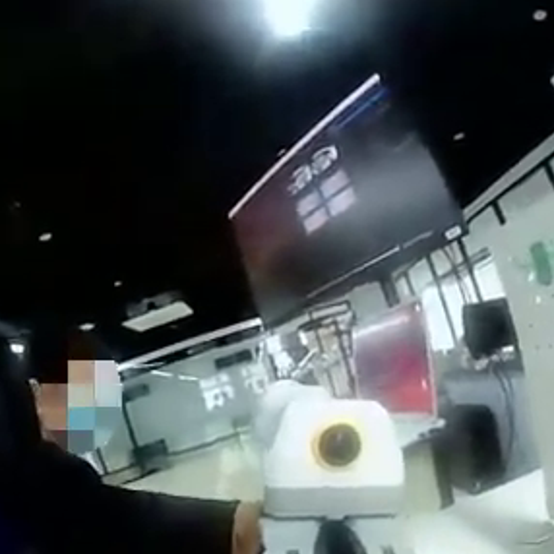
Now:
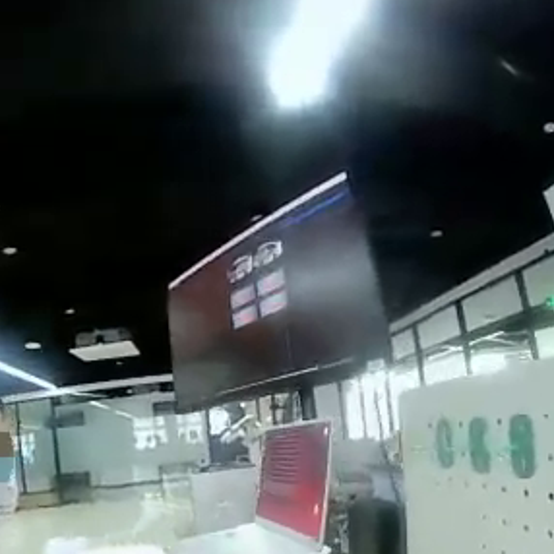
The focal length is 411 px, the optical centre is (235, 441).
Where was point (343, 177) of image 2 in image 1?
[376, 78]
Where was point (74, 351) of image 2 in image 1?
[128, 323]
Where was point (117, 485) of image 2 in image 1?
[194, 447]
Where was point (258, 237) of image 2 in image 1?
[309, 148]
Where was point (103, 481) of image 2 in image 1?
[180, 446]
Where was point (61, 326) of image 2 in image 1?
[111, 301]
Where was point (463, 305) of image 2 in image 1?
[500, 203]
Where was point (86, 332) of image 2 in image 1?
[135, 302]
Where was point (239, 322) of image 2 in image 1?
[311, 227]
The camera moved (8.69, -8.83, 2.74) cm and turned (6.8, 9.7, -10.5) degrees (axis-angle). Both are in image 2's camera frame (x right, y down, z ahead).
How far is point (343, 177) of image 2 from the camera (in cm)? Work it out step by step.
Same point in image 1: (376, 78)
Lens distortion: too large to triangulate
Depth ≈ 57.1 cm
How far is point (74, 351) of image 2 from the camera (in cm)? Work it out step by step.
Same point in image 1: (128, 323)
Lens distortion: too large to triangulate
Depth ≈ 480.8 cm
